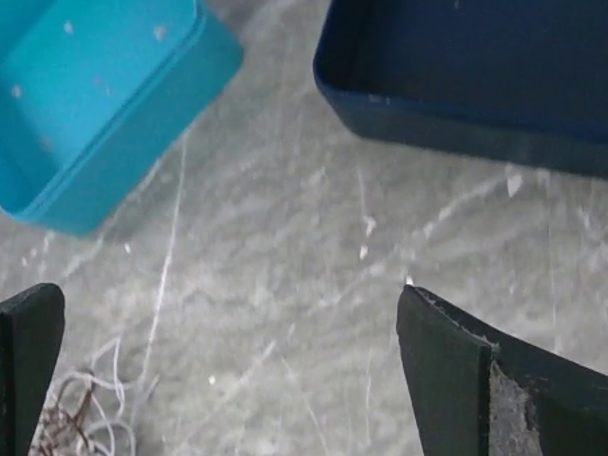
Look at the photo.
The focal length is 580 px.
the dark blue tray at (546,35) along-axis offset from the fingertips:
197 millimeters
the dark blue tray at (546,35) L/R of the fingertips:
right
